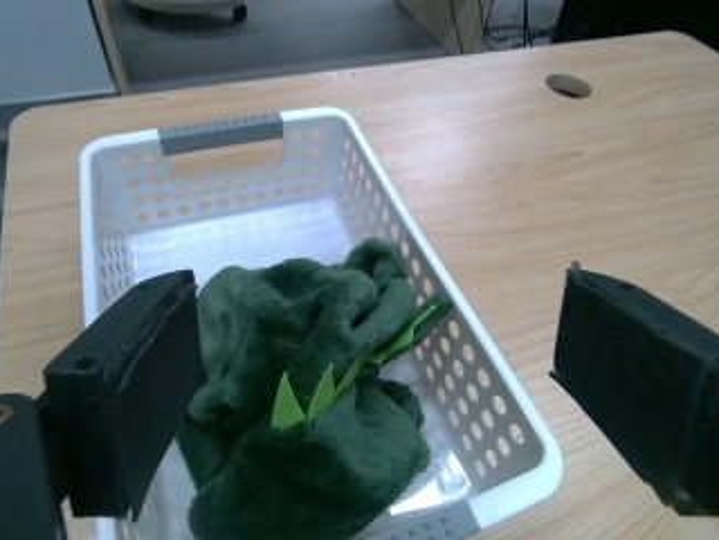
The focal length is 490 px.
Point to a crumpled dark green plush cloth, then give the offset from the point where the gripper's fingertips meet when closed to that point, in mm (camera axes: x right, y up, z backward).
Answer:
(302, 381), offset (-23, -32, -57)

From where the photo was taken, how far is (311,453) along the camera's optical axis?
0.164 m

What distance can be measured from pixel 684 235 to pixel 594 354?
38.6 centimetres

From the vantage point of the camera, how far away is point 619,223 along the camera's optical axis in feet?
1.332

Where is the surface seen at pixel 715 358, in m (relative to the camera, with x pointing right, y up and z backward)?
(0.047, -0.012, -0.068)

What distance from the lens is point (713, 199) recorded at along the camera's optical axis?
44.2cm

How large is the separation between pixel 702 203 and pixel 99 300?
1.550ft

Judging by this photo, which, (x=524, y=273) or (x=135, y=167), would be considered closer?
(x=135, y=167)

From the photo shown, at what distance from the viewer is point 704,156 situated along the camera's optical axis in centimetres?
48.2

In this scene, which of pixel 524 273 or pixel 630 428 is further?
pixel 524 273

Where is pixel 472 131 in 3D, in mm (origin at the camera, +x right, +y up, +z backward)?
(105, 130, -466)

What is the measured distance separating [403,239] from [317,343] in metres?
0.118

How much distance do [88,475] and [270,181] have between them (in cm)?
30.0

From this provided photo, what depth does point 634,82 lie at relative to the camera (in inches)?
22.04

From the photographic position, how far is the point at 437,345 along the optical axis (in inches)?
10.43

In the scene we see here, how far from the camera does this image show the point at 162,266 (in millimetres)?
322

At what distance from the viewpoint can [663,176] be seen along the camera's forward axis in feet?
1.490

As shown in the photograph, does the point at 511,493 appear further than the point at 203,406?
No
